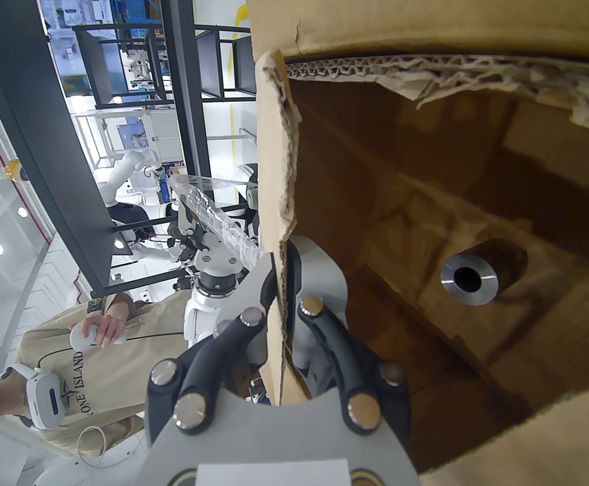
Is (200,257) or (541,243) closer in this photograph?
(541,243)

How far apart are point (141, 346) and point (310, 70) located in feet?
2.611

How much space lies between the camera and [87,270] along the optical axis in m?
0.547

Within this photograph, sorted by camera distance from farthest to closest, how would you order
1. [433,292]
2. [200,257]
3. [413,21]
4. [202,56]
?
1. [202,56]
2. [200,257]
3. [433,292]
4. [413,21]

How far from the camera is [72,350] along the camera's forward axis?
2.046 feet

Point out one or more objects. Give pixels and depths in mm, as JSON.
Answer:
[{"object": "metal cylinder", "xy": [484, 270], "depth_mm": 153}]

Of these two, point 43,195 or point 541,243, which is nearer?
point 541,243

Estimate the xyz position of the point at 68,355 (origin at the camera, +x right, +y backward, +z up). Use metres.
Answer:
(-0.652, -0.615, -0.324)

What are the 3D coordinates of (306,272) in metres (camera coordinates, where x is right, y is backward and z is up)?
(0.004, -0.090, -0.012)

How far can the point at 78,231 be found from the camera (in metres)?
0.529

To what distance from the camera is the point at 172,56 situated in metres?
0.605

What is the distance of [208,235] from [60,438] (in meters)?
0.801

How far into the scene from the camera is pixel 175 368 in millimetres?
66

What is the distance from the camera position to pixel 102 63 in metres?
1.161

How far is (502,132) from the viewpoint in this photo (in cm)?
15.6

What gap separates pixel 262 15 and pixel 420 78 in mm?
95

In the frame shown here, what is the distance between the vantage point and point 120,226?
848 mm

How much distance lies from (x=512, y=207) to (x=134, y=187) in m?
4.790
